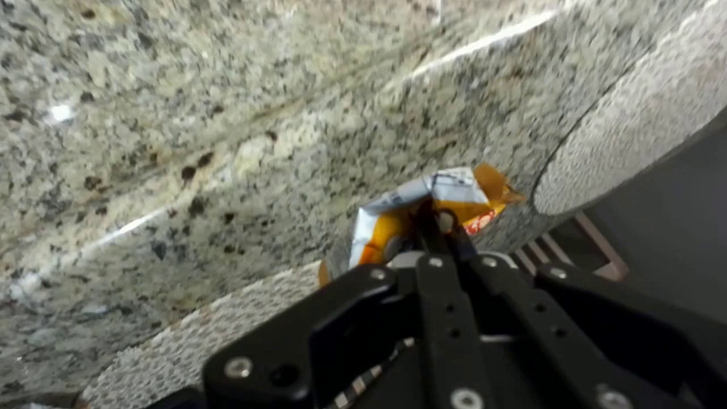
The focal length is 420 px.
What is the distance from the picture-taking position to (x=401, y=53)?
0.262 metres

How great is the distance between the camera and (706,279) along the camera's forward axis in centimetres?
112.8

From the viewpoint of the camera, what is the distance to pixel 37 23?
9.07 inches

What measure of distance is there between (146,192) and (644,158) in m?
0.700

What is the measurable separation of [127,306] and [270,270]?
0.099 metres

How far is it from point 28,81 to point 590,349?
31.6 centimetres

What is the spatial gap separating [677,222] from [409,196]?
1.293 meters

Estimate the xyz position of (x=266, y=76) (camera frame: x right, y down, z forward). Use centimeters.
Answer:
(-6.5, -8.4, 27.3)

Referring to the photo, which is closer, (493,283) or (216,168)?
(493,283)

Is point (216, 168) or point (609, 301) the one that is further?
point (216, 168)

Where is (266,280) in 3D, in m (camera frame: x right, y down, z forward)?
(-0.080, 0.061, 0.334)

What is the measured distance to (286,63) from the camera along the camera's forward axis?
0.910 ft

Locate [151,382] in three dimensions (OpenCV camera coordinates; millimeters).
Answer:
(-190, 157, 369)

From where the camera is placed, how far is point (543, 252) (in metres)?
1.372

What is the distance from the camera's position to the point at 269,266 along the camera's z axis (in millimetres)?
323

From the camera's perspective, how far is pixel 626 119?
1.535ft

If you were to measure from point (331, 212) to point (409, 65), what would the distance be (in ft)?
0.387

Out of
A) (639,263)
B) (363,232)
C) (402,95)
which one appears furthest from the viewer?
(639,263)

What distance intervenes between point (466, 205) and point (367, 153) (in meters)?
0.127

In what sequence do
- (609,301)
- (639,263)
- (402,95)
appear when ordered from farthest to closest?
(639,263) → (402,95) → (609,301)

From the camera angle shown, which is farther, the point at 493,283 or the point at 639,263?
the point at 639,263

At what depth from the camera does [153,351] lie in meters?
0.327

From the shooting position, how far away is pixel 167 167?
0.233m
